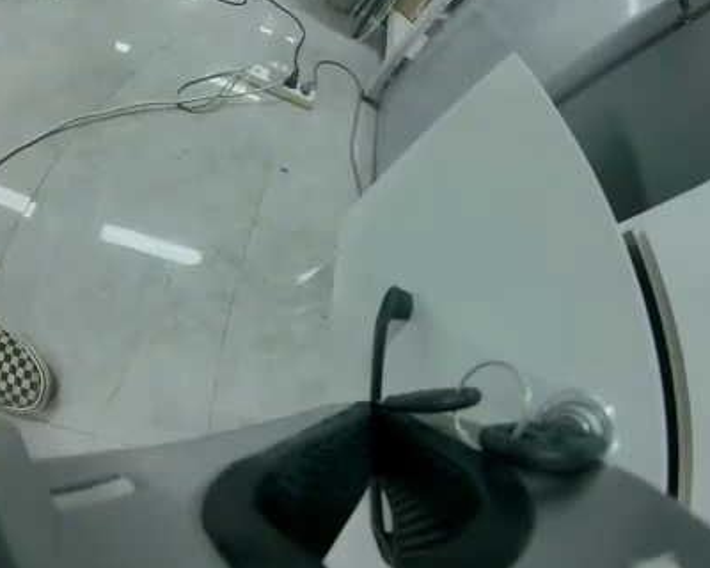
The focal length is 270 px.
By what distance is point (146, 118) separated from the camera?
43.6 centimetres

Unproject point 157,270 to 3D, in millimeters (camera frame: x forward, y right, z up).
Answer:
(389, -322, 19)

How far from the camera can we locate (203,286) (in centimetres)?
42.0

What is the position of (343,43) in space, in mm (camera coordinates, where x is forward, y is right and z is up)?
(897, -68, 1009)

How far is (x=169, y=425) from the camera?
33.5 centimetres

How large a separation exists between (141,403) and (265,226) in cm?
36.7

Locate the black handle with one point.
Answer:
[380,345]

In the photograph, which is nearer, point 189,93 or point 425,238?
point 425,238

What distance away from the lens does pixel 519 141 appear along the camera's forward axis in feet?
0.316

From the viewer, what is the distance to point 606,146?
32.1 centimetres

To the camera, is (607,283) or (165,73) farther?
(165,73)

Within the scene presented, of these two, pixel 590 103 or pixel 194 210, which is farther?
pixel 194 210

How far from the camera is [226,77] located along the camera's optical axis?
22.14 inches

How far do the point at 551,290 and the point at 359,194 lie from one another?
0.627 metres

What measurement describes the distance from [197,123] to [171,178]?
16.1cm

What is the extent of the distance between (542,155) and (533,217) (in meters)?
0.028

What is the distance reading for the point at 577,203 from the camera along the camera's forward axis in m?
0.076

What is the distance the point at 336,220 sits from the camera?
1.959ft
